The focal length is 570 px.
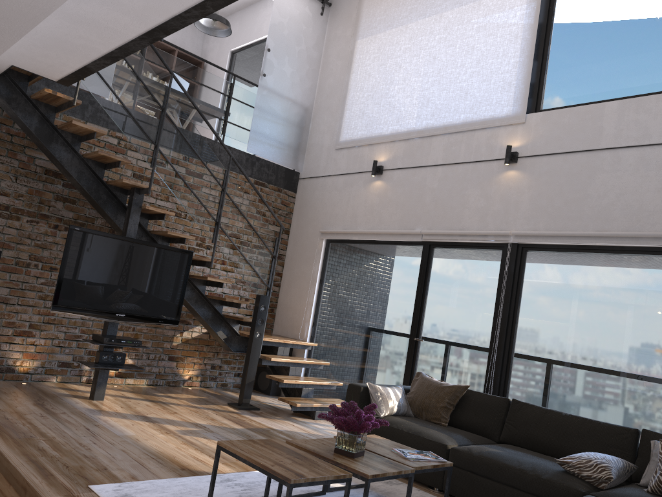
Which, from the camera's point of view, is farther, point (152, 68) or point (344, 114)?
point (344, 114)

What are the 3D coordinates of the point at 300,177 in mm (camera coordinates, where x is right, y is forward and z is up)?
(-419, 7816, 1085)

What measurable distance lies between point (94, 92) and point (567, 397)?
15.8ft

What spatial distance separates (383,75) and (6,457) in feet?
18.3

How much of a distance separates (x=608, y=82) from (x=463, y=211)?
171 centimetres

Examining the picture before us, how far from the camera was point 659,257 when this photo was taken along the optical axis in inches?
177

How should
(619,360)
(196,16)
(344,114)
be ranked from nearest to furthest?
(196,16) → (619,360) → (344,114)

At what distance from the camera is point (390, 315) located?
633cm

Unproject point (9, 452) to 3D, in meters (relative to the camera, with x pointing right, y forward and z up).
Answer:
(-1.94, 3.45, -1.17)

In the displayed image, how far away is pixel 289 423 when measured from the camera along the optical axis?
222 inches

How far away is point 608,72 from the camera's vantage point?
5051mm

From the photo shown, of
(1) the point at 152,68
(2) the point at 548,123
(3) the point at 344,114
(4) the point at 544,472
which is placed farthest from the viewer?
(3) the point at 344,114

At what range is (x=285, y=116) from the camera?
7551mm

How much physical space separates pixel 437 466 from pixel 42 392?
3.74 metres

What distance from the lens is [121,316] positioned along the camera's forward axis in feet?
17.2

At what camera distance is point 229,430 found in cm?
493

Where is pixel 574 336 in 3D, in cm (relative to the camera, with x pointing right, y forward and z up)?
(206, 486, -67)

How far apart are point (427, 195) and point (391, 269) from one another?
0.92 metres

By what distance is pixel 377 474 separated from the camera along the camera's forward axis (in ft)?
9.70

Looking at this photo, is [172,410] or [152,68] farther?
[152,68]

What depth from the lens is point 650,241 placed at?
4.47 meters

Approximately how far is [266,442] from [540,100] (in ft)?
13.5
